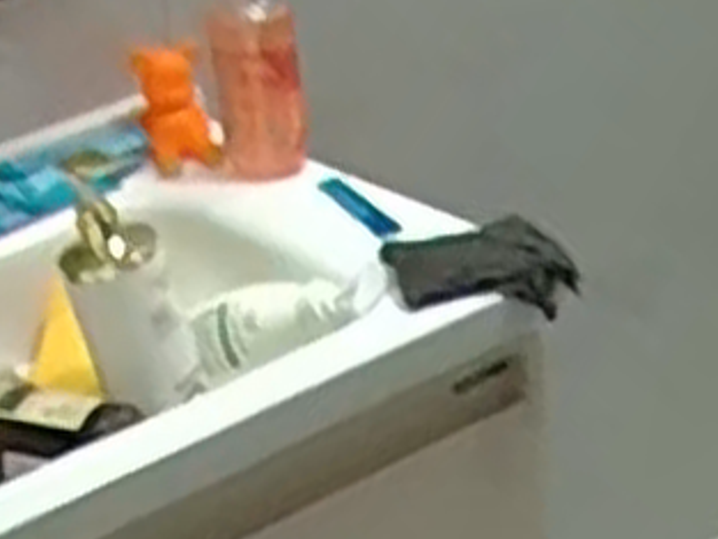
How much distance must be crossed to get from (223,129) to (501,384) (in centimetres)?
37.8

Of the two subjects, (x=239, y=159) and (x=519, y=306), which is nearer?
(x=519, y=306)

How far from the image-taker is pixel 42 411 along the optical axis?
3.998 ft

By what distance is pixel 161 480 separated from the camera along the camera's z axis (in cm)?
110.4

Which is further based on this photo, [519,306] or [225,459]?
[519,306]

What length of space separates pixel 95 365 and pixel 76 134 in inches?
13.69

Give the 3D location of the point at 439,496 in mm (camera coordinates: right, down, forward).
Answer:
(58, 164, 1279)

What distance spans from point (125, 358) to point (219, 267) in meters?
0.183

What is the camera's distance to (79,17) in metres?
1.621

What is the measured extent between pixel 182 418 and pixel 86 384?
0.177m

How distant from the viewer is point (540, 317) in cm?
128.1

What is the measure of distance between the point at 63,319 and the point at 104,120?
31.9 cm

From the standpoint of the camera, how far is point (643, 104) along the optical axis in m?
2.465

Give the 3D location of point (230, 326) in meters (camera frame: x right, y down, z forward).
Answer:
(-0.097, 0.043, 1.314)

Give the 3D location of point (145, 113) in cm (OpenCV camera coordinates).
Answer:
(-18.9, -13.8, 153.8)

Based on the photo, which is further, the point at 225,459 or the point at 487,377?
the point at 487,377

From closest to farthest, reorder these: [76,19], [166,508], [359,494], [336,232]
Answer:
[166,508] → [359,494] → [336,232] → [76,19]

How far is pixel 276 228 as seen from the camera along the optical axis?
1.463 meters

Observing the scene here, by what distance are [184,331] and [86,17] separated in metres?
0.460

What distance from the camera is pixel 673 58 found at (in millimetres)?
2441

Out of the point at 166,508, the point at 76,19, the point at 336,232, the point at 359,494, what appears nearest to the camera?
the point at 166,508

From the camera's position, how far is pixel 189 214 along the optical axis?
1.460m

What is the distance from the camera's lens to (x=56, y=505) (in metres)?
1.065
